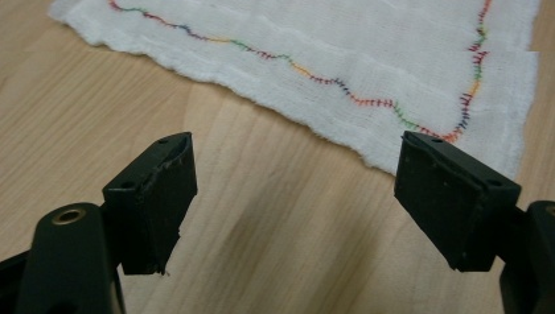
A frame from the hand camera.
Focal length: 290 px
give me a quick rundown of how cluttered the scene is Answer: It's pretty uncluttered. A single piece of fabric with multicolored stitching near its edge sits toward the top. The area in front of it is clear, and nothing is being held.
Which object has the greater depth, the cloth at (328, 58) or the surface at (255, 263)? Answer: The cloth at (328, 58).
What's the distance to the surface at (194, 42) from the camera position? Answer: About 171 mm.
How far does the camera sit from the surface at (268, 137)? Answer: About 141 mm.
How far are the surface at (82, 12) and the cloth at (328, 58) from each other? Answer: About 165 mm.
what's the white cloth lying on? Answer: The white cloth is lying on a light wood-grain surface.
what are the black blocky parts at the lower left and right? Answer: gripper fingers
